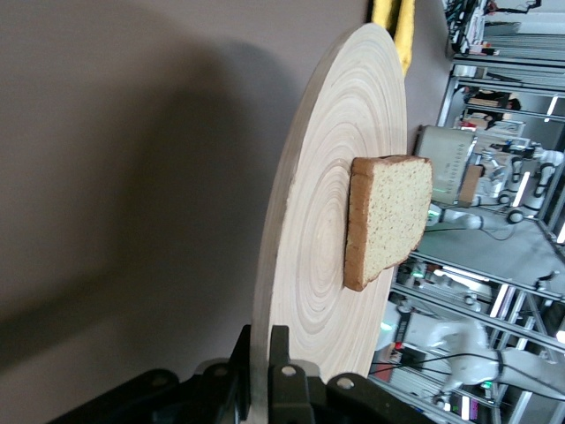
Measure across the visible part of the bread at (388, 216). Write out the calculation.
Physical span ~ 10.5 cm
Edges: (385, 269), (393, 157)
Span in the image = sqrt((393 - 385)**2 + (269 - 157)**2) = 112 px
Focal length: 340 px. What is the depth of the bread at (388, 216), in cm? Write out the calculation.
Distance from the camera = focal length * physical span / span in the image = 340 * 10.5 / 112 = 31.9 cm
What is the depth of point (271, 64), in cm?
27.8
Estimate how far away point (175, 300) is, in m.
0.248
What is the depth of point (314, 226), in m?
0.219
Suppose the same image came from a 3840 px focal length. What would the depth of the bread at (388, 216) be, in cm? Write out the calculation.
Distance from the camera = focal length * physical span / span in the image = 3840 * 10.5 / 112 = 360.0 cm
